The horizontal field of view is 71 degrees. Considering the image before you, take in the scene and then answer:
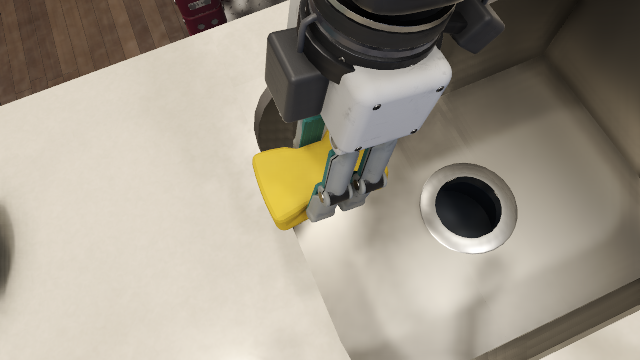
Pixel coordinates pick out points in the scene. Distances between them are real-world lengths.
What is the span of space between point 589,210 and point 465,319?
23.6 centimetres

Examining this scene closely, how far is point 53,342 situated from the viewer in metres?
0.381

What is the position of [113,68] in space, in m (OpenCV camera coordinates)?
(-0.225, -0.122, 0.486)

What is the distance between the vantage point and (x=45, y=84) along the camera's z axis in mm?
1604

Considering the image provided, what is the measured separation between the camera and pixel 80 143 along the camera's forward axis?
0.453 meters

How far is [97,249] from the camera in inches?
16.15

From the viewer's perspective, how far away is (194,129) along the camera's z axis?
1.486 feet

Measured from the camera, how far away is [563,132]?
663mm

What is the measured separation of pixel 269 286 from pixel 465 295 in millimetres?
309

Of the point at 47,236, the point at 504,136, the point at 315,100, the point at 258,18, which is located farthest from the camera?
the point at 504,136

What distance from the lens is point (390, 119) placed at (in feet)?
0.700

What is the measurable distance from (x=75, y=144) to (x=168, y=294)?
0.189 meters

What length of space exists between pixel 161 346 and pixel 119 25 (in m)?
1.628

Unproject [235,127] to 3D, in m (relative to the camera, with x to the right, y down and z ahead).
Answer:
(-0.086, -0.053, 0.451)

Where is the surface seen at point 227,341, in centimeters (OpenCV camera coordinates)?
(-7.8, 13.6, 37.5)

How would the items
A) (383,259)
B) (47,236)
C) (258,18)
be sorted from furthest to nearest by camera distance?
1. (383,259)
2. (258,18)
3. (47,236)

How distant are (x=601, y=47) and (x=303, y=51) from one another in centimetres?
56.9

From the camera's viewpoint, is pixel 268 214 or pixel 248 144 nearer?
pixel 268 214

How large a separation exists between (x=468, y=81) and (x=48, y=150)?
57.2 centimetres

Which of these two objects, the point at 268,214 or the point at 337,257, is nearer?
the point at 268,214

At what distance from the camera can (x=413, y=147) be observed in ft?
2.183

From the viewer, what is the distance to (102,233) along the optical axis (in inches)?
16.37
